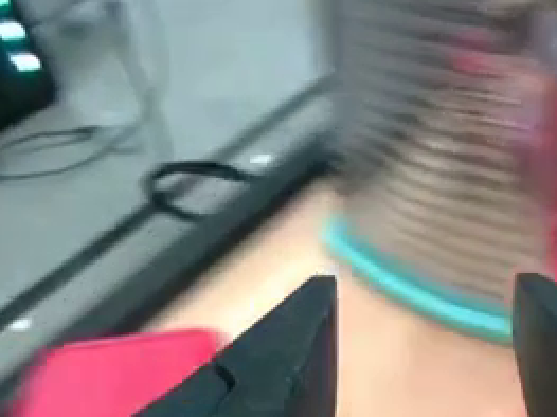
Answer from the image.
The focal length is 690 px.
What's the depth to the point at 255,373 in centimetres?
7.3 centimeters.

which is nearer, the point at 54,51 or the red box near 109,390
Should be the red box near 109,390.

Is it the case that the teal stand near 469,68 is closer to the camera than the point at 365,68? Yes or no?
Yes

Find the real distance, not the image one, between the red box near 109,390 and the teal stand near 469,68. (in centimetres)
Straight line: 16.4 centimeters.

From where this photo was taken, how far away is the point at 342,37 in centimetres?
Roughly 28.2 centimeters.

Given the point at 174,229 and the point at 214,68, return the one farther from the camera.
That would be the point at 214,68.

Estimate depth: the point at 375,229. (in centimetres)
Around 32.7 centimeters.

